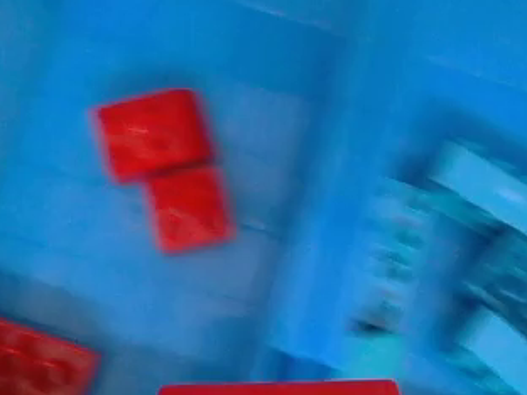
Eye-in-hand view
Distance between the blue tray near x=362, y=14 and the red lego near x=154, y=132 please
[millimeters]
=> approximately 112 mm
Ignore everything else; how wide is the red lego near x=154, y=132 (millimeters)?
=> approximately 43 mm
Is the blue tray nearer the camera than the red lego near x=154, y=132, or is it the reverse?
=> the blue tray
